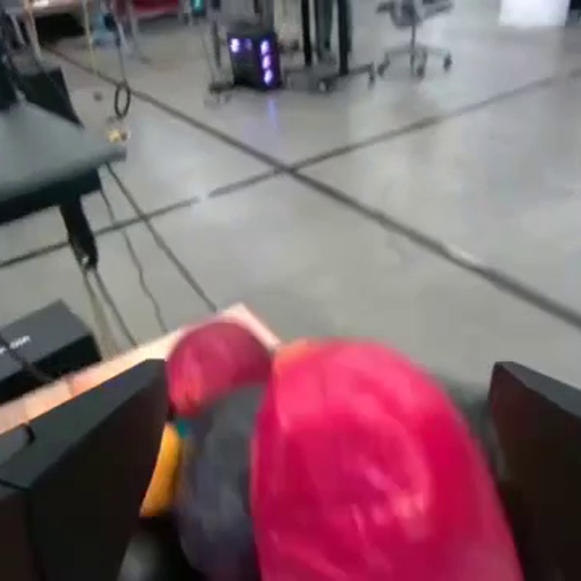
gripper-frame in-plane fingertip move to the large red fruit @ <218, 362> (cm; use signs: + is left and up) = (4, -5)
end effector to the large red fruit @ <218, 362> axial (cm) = 10
